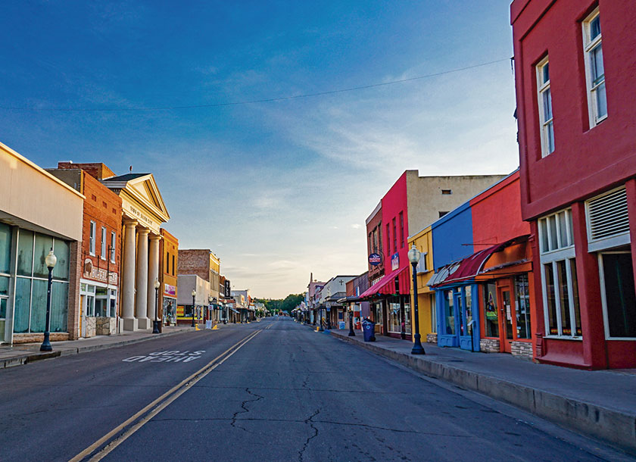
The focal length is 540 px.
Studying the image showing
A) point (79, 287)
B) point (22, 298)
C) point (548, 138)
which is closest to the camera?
point (548, 138)

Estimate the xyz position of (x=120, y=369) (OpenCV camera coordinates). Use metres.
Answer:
(-5.42, 3.78, 14.70)

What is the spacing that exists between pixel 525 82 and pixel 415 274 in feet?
22.9

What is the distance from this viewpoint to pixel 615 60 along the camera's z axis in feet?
35.8

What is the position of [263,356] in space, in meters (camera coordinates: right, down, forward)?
(-1.97, 4.56, 19.56)

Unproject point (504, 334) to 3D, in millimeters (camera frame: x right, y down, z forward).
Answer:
(6136, 3398, 17672)

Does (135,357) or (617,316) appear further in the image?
(135,357)

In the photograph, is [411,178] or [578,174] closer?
[578,174]

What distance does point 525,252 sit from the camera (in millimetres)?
15352

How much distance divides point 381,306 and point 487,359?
22.8m

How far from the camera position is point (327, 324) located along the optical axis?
7025 cm

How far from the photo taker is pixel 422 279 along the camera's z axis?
1049 inches

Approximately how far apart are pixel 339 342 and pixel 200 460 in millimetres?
26910

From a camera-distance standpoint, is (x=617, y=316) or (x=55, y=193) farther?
(x=55, y=193)

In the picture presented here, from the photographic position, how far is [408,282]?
2811 centimetres

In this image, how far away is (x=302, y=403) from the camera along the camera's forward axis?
9.36m

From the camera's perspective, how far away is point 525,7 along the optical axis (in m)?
15.3

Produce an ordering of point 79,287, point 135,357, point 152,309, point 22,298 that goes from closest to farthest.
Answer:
point 135,357 < point 22,298 < point 79,287 < point 152,309

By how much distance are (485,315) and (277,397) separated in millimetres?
11146

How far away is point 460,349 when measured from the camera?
20406 millimetres

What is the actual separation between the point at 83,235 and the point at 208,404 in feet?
75.6

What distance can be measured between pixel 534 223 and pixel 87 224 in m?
24.0

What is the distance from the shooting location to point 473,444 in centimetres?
668
